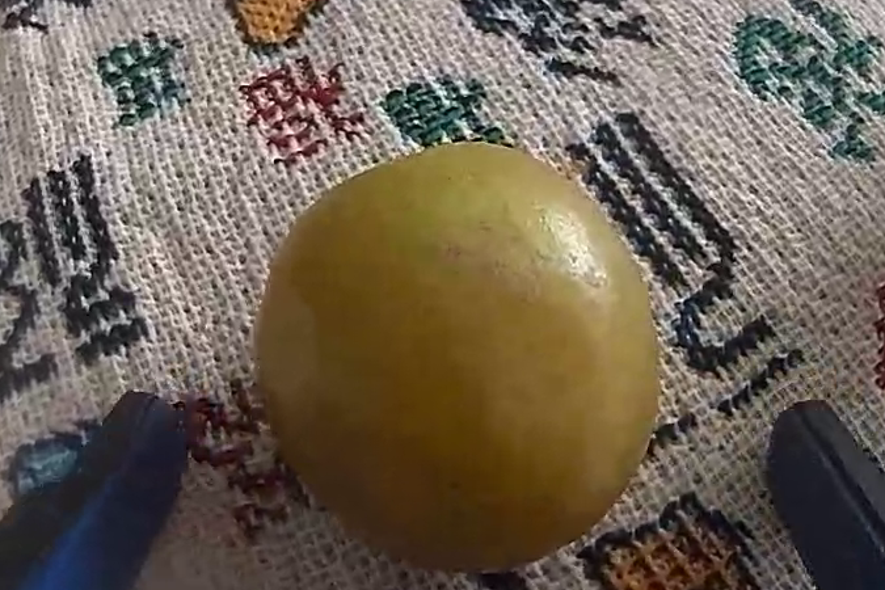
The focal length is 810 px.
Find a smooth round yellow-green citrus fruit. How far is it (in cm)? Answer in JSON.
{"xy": [462, 354], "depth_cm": 8.1}
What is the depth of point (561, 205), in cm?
9.2
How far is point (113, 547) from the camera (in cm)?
8.5
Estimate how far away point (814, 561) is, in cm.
9.0
